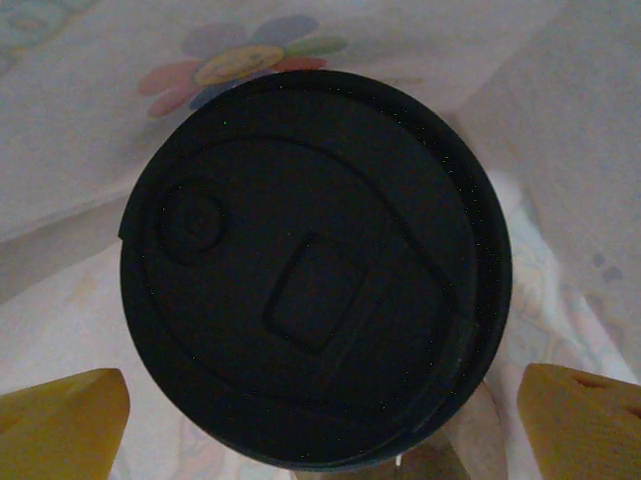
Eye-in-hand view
Operator: Need depth of the spot at pixel x=65, y=421 from the camera. Measure in metres. Answer in a sentence.
Robot: From the lens, the spot at pixel x=65, y=421 is about 0.072m away.
Operator: Compare the depth of the spot at pixel x=315, y=189 and the spot at pixel x=96, y=396. Which is farther? Answer in a sentence.
Robot: Comparing the spot at pixel x=96, y=396 and the spot at pixel x=315, y=189, the more distant object is the spot at pixel x=315, y=189.
Operator: What is the distance between the spot at pixel x=96, y=396 and the spot at pixel x=315, y=189, measured point to point (metres)? Answer in a sentence.
Robot: From the spot at pixel x=96, y=396 to the spot at pixel x=315, y=189 it is 0.070m.
Operator: Depth to the spot at pixel x=104, y=393, please. Measure in metres. Answer in a sentence.
Robot: From the lens, the spot at pixel x=104, y=393 is about 0.086m away.
Operator: Measure the straight-line distance from the spot at pixel x=65, y=421 to the spot at pixel x=104, y=393. Measure in metres. Answer in a sentence.
Robot: Going straight from the spot at pixel x=65, y=421 to the spot at pixel x=104, y=393 covers 0.014m.
